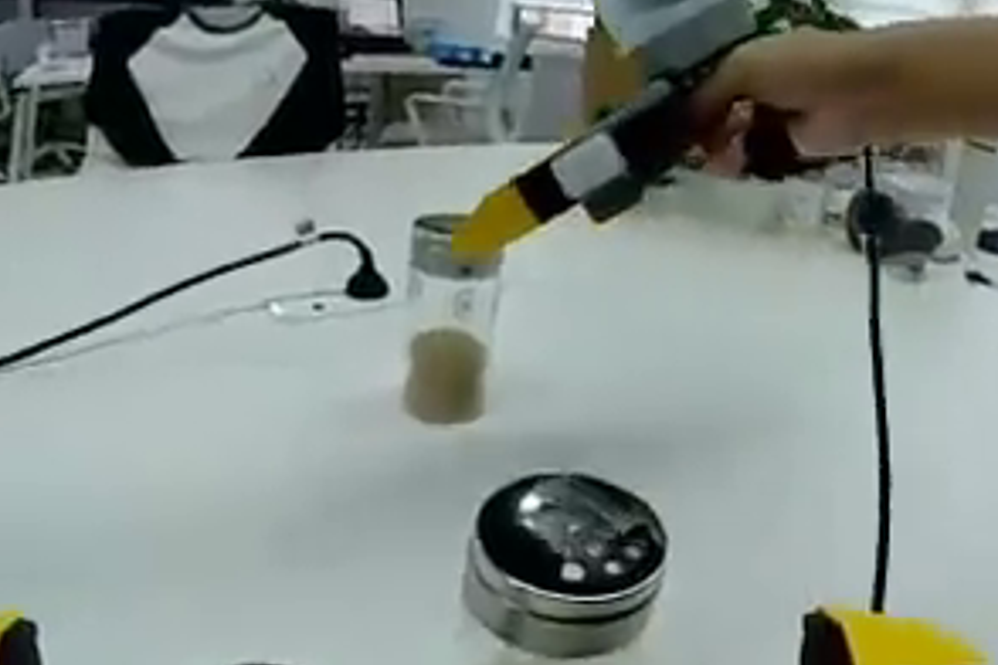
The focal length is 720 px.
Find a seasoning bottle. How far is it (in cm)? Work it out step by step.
Location: (453, 293)
Endpoints: (407, 317), (492, 320)
Span in pixels = √((492 - 407)² + (320 - 317)²) = 85 px
Real span ≈ 5.1 cm
Depth = focal length × real span / span in pixels = 720 × 5.1 / 85 = 43.2 cm
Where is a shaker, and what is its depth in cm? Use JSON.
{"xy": [565, 564], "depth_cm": 16.9}
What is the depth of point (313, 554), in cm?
32.9
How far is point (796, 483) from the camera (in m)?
0.40
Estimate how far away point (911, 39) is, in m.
0.24
